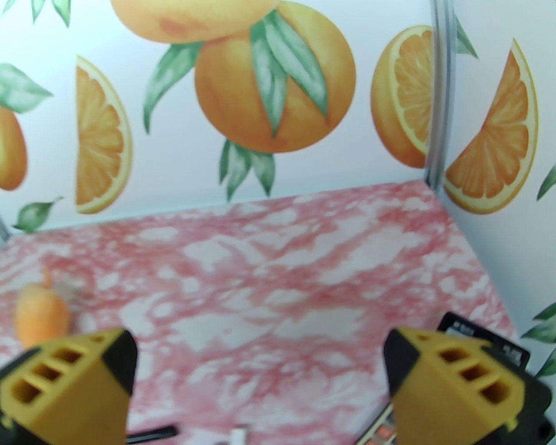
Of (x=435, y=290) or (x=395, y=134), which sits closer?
(x=435, y=290)

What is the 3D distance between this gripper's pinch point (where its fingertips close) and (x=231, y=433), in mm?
236

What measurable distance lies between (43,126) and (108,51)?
9.21 inches

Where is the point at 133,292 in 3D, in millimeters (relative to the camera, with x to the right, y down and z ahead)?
(-199, 130, 408)

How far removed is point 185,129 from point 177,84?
0.085 m

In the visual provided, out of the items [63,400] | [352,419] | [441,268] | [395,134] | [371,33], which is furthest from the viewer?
[395,134]

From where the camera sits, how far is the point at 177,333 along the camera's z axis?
344 millimetres

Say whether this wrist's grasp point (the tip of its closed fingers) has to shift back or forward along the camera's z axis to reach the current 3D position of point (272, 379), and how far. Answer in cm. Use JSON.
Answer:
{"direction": "forward", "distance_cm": 19.0}

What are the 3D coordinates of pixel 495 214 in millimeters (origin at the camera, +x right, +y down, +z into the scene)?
(375, 7, 342)

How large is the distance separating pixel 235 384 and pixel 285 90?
1.413 ft

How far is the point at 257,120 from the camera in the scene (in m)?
0.480

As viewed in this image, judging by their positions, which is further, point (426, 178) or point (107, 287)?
point (426, 178)

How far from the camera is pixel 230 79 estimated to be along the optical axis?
1.432 feet

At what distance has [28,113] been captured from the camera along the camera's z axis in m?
0.437

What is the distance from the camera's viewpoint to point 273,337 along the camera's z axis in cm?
32.3

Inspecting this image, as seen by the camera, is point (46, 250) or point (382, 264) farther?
point (46, 250)

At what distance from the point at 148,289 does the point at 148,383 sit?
0.522 ft

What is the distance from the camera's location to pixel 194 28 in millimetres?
381

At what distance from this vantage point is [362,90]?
1.454ft

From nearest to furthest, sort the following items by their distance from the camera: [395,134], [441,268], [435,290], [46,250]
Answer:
[435,290] < [441,268] < [395,134] < [46,250]

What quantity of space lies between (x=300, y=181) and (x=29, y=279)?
62.2 cm

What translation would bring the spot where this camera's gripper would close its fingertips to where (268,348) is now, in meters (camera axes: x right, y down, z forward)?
(0.006, 0.114, 0.223)

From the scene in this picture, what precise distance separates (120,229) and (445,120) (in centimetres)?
67.2

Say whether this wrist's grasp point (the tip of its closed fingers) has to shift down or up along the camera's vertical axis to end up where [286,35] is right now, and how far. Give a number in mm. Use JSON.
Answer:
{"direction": "up", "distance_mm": 321}

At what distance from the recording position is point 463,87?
36.8 centimetres

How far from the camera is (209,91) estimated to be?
0.448 m

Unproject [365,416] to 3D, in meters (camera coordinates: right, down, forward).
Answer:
(0.108, 0.213, 0.223)
